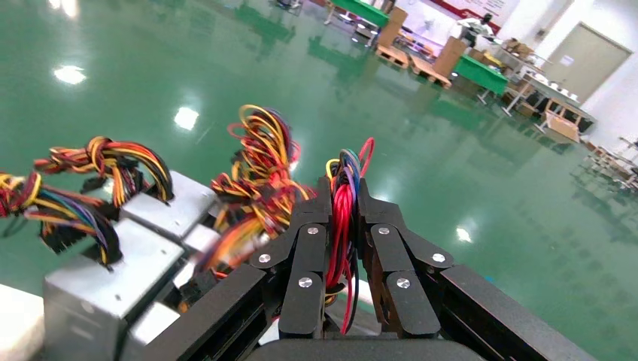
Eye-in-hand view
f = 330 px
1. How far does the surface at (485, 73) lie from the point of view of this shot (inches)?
153.2in
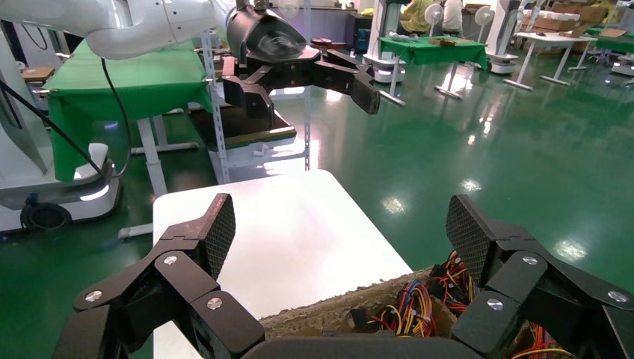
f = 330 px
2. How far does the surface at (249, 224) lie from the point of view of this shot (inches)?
36.1in
